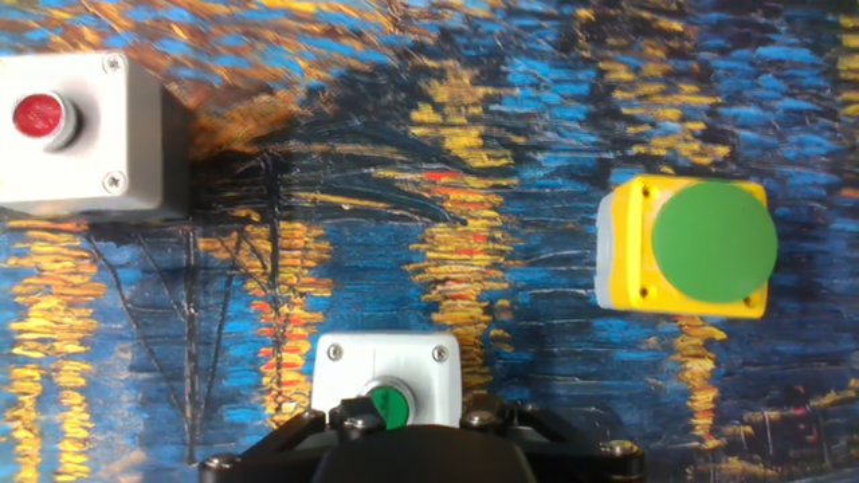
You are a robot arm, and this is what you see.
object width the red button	0.9 inches
